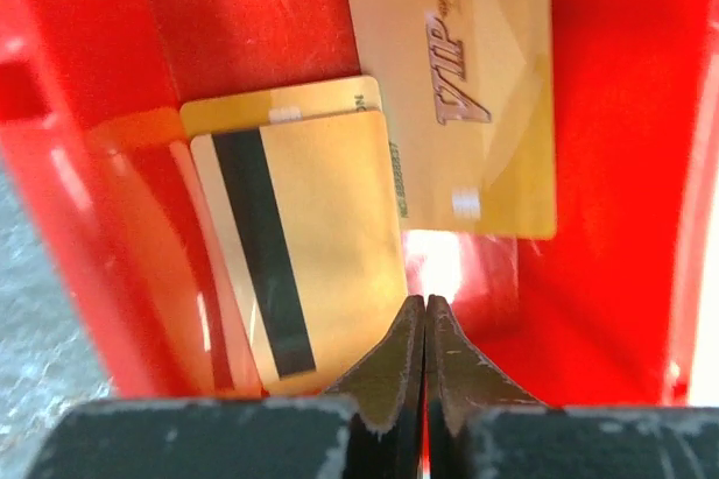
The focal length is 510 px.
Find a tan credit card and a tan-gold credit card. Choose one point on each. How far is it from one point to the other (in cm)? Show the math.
Tan credit card: at (295, 176), depth ≈ 13.8 cm
Tan-gold credit card: at (450, 16), depth ≈ 12.2 cm
Difference in the image plane ≈ 5.6 cm
Depth difference = 13.8 - 12.2 = 1.6 cm
Total distance = √(difference in the image plane² + depth difference²) = √(5.6² + 1.6²) = 5.8 cm
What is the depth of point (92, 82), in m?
0.089
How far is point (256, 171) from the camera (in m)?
0.135
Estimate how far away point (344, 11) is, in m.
0.137
